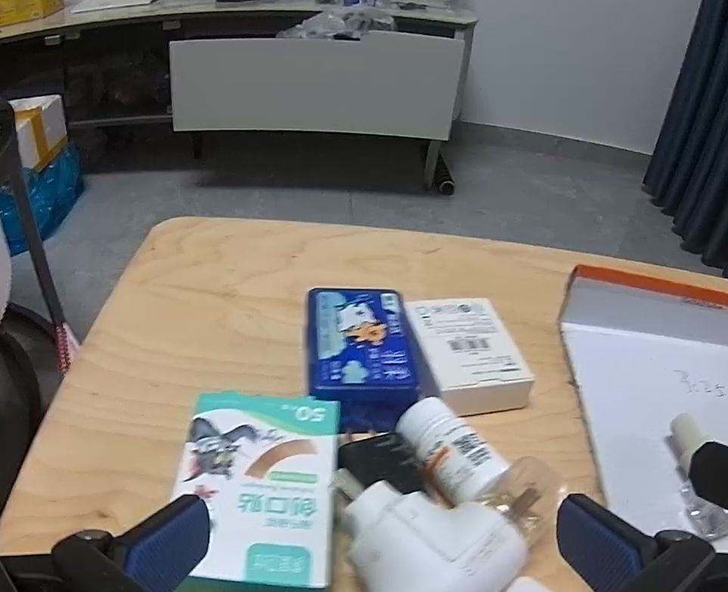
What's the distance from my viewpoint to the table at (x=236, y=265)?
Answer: 41.6 cm.
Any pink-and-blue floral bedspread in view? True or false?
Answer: False.
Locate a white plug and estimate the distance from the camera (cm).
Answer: (x=433, y=559), 18.9 cm
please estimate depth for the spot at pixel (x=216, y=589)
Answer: 19.8 cm.
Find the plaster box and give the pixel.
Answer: (x=259, y=499)
